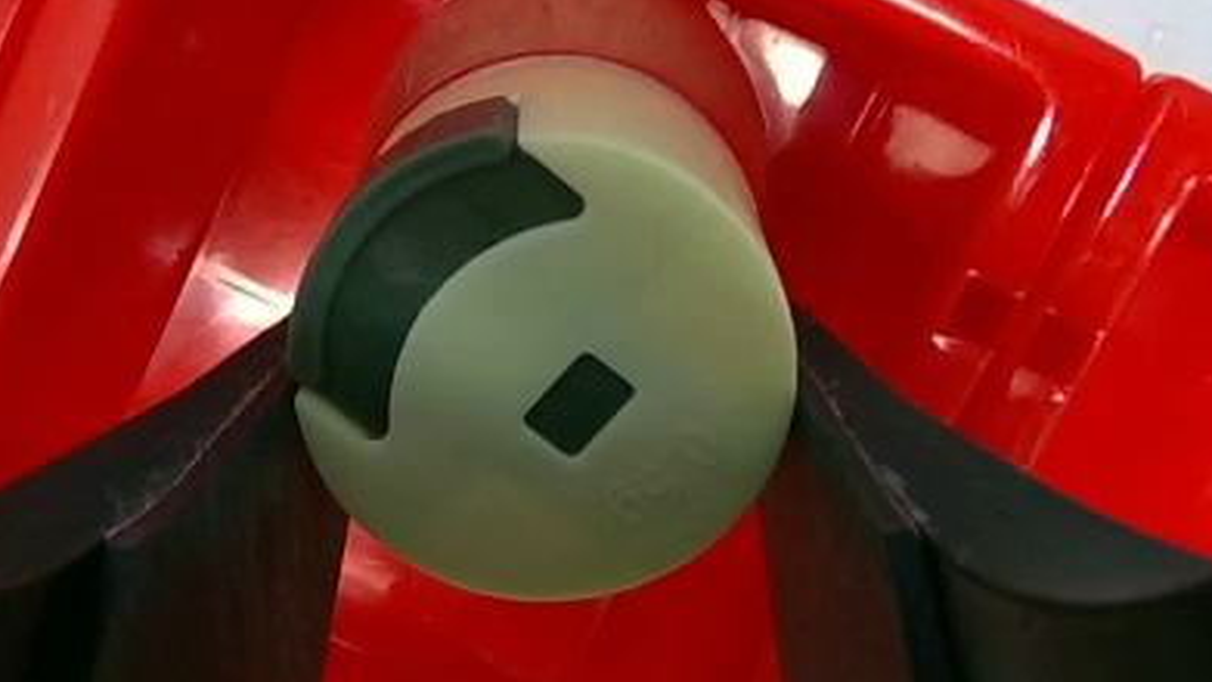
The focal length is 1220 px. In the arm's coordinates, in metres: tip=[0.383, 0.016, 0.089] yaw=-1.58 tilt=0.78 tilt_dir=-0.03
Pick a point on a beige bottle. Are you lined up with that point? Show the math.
Beige bottle: at (547, 395)
Going straight down, the gripper lands at: (560, 324)
Gap right in the image ≈ -0.001 m
Gap up in the image ≈ 0.003 m
Image right, in the arm's axes = (cos(yaw), sin(yaw)) = (cos(-1.58), sin(-1.58)) = (-0.009, -1.000)
Image up, in the arm's axes = (-sin(yaw), cos(yaw)) = (1.000, -0.009)
Move = gap right · image right + gap up · image up = -0.001 · (-0.009, -1.000) + 0.003 · (1.000, -0.009) = (0.003, 0.001) m
Goal = tip + move = (0.383, 0.016) + (0.003, 0.001) = (0.386, 0.017) m
Distance to move = √(0.003² + 0.001²) = 0.003 m
Lined up (within 0.02 m)? 0.003 < 0.02, so yes
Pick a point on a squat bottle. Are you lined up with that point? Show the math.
Squat bottle: at (571, 23)
Going straight down, the gripper lands at: (560, 324)
Gap right in the image ≈ 0.002 m
Gap up in the image ≈ 0.036 m
Image right, in the arm's axes = (cos(yaw), sin(yaw)) = (cos(-1.58), sin(-1.58)) = (-0.009, -1.000)
Image up, in the arm's axes = (-sin(yaw), cos(yaw)) = (1.000, -0.009)
Move = gap right · image right + gap up · image up = 0.002 · (-0.009, -1.000) + 0.036 · (1.000, -0.009) = (0.036, -0.002) m
Goal = tip + move = (0.383, 0.016) + (0.036, -0.002) = (0.419, 0.014) m
Distance to move = √(0.036² + (-0.002)²) = 0.036 m
Lined up (within 0.02 m)? 0.036 ≥ 0.02, so no
